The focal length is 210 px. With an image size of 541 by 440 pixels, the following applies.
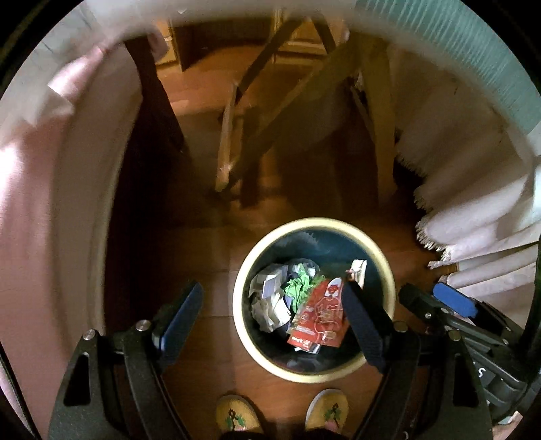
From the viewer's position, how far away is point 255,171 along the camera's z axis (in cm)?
59.6

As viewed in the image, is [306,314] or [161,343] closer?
[161,343]

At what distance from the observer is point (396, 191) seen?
59.9 cm

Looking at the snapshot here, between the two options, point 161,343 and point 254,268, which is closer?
point 161,343

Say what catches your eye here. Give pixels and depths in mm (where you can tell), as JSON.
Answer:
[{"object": "fringed white tablecloth", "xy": [480, 216]}, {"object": "red snack wrapper", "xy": [318, 318], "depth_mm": 312}]

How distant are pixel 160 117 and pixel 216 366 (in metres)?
0.661

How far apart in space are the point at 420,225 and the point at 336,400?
0.525 m

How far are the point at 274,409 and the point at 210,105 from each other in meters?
1.024

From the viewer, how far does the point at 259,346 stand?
0.260m

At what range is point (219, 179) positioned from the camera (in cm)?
41.7

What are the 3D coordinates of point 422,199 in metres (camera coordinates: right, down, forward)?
(0.467, -0.089, 0.511)

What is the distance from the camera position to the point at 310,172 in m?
0.606

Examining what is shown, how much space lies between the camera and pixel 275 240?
28.0 centimetres

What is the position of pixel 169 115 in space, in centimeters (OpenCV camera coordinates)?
(-29.1, -32.9, 49.2)

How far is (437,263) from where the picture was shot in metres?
0.470

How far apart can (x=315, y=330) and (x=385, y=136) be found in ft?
1.115

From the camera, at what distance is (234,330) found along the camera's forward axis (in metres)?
0.457

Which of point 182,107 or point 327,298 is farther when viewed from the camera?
point 182,107
